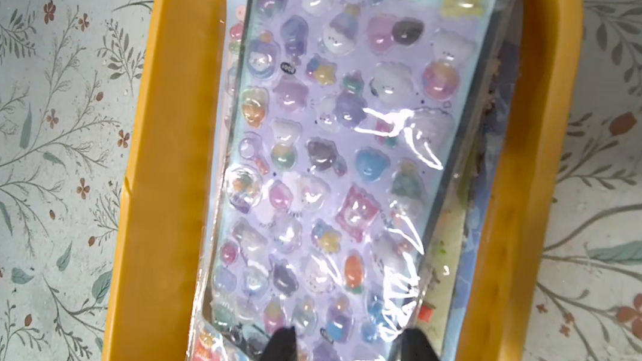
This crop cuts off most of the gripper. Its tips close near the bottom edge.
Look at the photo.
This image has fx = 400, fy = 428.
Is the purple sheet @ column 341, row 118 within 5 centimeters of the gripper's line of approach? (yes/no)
yes

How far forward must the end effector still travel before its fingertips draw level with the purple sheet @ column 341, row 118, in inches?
2.6 inches

